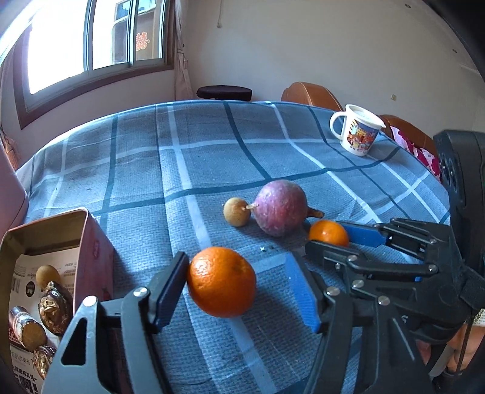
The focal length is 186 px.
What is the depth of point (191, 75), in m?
1.901
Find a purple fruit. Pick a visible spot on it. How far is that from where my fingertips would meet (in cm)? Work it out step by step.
Where the fingertips would meet: at (236, 255), depth ≈ 13.1 cm
Purple fruit: at (279, 207), depth ≈ 14.0 cm
Forward = object depth - fingertip depth = 14.0 - 13.1 = 0.9 cm
Right of the fingertips ≈ 3.3 cm
Down from the fingertips ≈ -3.4 cm
Straight-line distance = sqrt(forward^2 + right^2 + down^2) = sqrt(0.9^2 + 3.3^2 + (-3.4)^2) = 4.8 cm
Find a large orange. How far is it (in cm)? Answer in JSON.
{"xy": [221, 281], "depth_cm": 9.3}
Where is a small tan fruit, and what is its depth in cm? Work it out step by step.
Location: (236, 211)
Opposite edges: (231, 225), (242, 198)
Apparent size = sqrt((242 - 231)^2 + (225 - 198)^2) = 29 px
True size ≈ 2.6 cm
Depth = focal length * true size / apparent size = 186 * 2.6 / 29 = 16.7 cm
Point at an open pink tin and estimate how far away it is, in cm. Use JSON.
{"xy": [93, 242], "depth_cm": 10.6}
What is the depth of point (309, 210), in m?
0.158
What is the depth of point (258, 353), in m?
0.096
